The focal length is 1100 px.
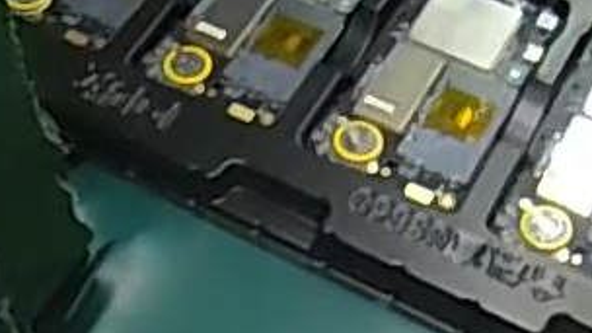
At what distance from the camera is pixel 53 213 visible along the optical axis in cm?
35.9

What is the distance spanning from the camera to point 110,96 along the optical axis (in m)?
0.46

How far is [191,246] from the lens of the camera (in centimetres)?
43.9

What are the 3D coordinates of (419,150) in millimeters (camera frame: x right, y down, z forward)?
(51, -6, 455)

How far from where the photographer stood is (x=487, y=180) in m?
0.45

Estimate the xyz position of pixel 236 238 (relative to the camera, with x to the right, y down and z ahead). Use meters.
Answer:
(-0.024, 0.029, 0.443)

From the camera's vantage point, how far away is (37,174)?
1.124 ft

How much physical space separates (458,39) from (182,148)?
5.37 inches

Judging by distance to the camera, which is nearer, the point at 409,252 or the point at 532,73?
the point at 409,252

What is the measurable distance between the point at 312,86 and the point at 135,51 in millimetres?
79

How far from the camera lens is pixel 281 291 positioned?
43.3cm

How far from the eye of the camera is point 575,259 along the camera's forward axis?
0.43 m

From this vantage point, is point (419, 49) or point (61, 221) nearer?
point (61, 221)

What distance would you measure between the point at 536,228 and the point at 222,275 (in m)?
0.13

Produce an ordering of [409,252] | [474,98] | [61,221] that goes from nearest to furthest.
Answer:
[61,221] < [409,252] < [474,98]

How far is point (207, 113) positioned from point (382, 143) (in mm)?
74

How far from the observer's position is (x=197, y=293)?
42.9 cm

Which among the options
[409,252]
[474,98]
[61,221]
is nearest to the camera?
[61,221]

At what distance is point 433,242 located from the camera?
0.42 metres

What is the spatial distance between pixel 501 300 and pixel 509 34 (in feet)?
0.46

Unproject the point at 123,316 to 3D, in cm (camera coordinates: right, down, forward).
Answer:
(-6.6, 5.7, 41.7)

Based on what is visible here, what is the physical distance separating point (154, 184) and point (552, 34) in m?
0.19

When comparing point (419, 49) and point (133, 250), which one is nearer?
point (133, 250)
